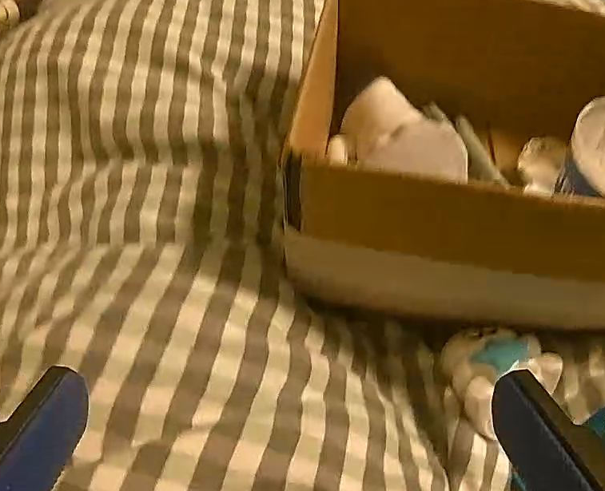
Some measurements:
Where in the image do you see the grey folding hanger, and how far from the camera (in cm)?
No grey folding hanger in this image.
Give a pixel on an open cardboard box, and its distance along the optical axis in cm.
<499, 228>, 18.8 centimeters
What's the camera's distance to the spot at pixel <536, 35>? Give it in cm.
29.5 centimeters.
